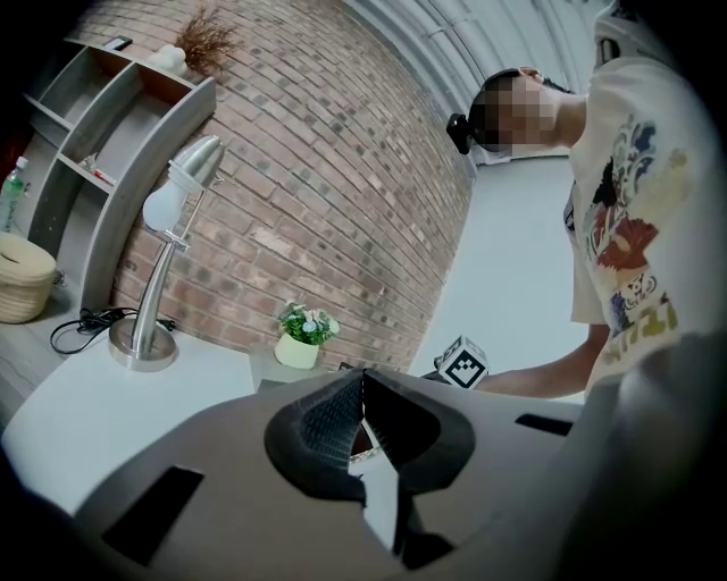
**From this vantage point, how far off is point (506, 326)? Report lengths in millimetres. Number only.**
795

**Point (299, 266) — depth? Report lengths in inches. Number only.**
20.5

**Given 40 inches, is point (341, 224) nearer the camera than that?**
Yep.

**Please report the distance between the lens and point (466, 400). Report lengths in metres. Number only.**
0.057

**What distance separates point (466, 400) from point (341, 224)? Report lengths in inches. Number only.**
23.6

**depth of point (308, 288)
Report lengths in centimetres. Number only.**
55.2

